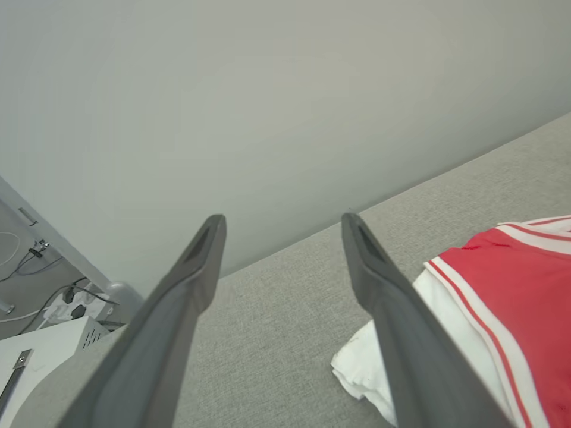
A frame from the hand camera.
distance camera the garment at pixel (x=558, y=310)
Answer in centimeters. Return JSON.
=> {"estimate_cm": 20.6}
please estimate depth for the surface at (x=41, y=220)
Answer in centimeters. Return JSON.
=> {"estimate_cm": 43.4}
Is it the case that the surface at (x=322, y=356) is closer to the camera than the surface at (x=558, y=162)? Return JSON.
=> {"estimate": true}
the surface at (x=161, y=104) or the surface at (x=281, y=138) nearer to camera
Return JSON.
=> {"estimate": "surface at (x=161, y=104)"}
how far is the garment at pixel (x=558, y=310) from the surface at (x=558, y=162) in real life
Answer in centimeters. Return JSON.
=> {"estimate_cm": 21.4}
